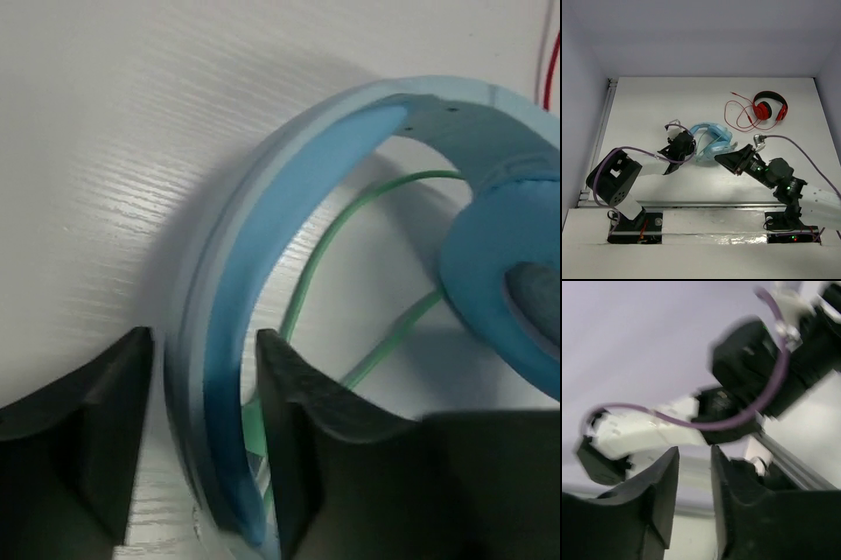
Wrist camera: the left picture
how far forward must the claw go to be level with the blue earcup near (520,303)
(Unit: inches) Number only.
1.1
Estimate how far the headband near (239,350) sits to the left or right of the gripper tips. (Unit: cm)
1.2 to the right
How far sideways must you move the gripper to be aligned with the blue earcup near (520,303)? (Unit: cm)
12.7 to the right
